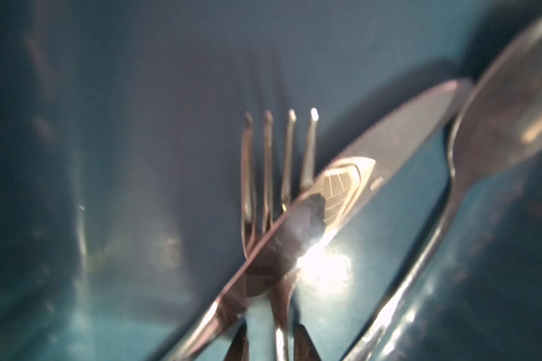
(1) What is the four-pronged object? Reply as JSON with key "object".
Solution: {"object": "fork"}
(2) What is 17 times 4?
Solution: It's 68
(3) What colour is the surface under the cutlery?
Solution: The surface is blue-green.
(4) hmm, the knife at x=394, y=138... left of my hand or right?
Solution: right
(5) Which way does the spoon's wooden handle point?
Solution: Its handle is metal, not wooden; it points down-left.
(6) If I wanted my jaws lined up with the spoon at x=516, y=103, how far would I slide sideways?
Solution: right: 6.9 centimeters
(7) how far forward along the approach axis is the spoon at x=516, y=103 relative to the finger tips
Solution: approx. 0.6 centimeters
